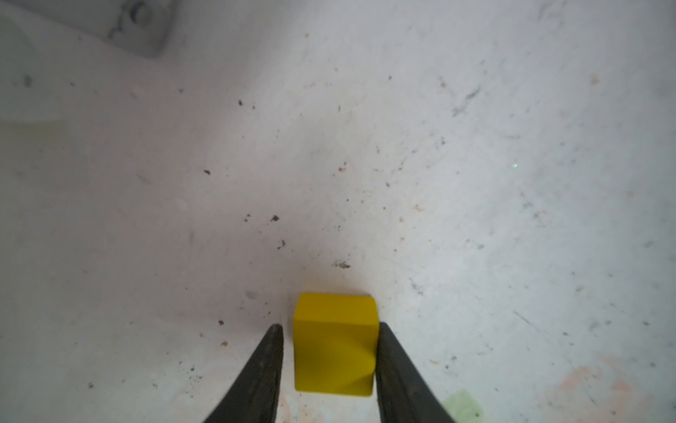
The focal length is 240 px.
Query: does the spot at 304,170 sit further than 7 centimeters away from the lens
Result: Yes.
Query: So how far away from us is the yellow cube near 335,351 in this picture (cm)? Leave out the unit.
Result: 8.3
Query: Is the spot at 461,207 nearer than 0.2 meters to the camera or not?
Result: Yes.
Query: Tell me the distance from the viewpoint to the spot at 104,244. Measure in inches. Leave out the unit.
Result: 3.8
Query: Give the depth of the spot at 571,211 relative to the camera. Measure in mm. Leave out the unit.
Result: 83
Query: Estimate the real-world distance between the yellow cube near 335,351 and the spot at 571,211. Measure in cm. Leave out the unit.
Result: 9.4
